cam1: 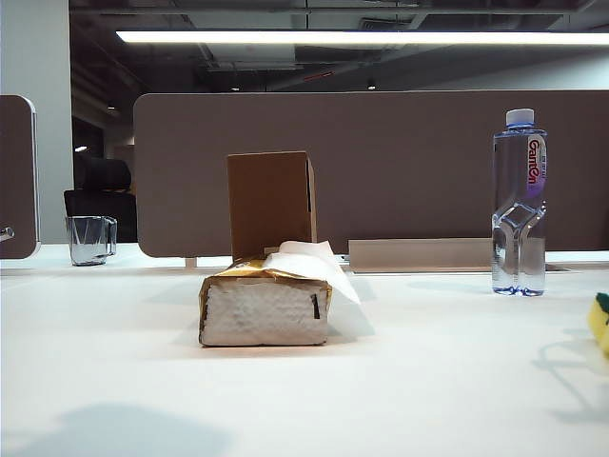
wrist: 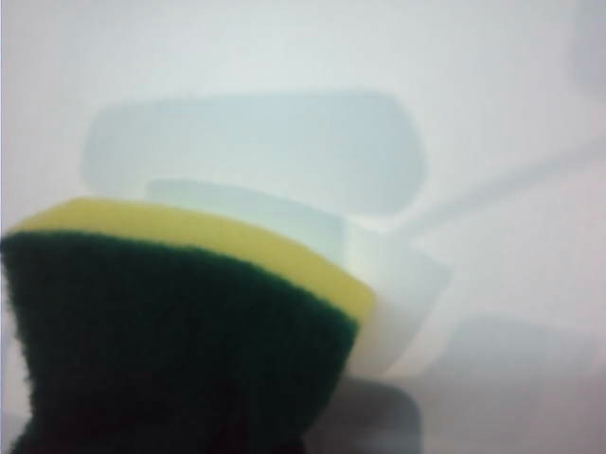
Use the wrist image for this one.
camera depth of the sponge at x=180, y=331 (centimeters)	8.2
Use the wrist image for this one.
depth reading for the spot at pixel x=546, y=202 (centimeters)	8.0
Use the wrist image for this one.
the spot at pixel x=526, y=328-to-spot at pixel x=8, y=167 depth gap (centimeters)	3.8
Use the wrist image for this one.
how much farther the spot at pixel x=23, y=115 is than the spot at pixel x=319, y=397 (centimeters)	3.5
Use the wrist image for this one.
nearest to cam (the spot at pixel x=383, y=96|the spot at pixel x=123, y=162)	spot at pixel x=383, y=96
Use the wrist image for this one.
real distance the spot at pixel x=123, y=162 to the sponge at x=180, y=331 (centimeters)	5.0
